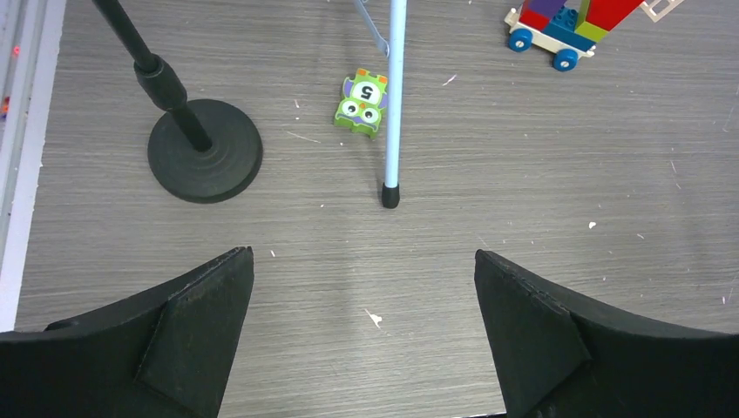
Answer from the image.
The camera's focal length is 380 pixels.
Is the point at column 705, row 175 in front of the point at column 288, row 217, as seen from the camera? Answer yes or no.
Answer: no
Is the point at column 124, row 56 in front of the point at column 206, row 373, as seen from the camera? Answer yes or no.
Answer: no
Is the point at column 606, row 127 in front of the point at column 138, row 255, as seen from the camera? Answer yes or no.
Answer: no
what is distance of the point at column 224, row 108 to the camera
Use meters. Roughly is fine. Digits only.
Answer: 0.39
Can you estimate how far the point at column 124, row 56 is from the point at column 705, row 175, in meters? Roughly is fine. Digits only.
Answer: 0.71
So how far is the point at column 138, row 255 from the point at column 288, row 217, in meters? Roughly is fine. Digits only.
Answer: 0.14
